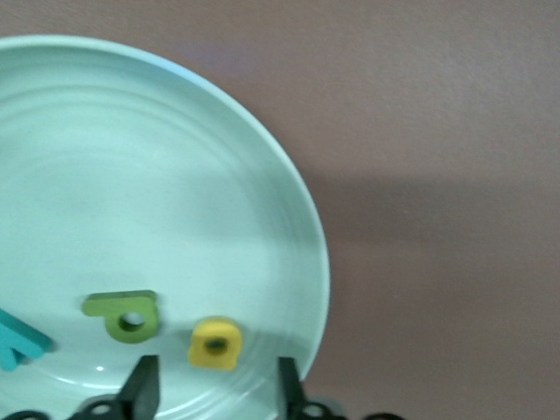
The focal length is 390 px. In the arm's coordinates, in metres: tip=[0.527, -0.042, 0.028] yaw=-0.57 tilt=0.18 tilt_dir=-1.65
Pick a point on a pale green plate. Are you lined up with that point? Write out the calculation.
Pale green plate: pixel (91, 167)
Where the gripper would land: (218, 354)
Gap right in the image ≈ -0.050 m
Gap up in the image ≈ 0.087 m
Image right, in the arm's axes = (cos(yaw), sin(yaw)) = (cos(-0.57), sin(-0.57)) = (0.842, -0.540)
Image up, in the arm's axes = (-sin(yaw), cos(yaw)) = (0.540, 0.842)
Move = gap right × image right + gap up × image up = -0.050 × (0.842, -0.540) + 0.087 × (0.540, 0.842) = (0.005, 0.100) m
Goal = tip + move = (0.527, -0.042) + (0.005, 0.100) = (0.532, 0.058) m
Length of the move = √(0.005² + 0.100²) = 0.100 m
Lined up (within 0.02 m)? 0.100 ≥ 0.02, so no
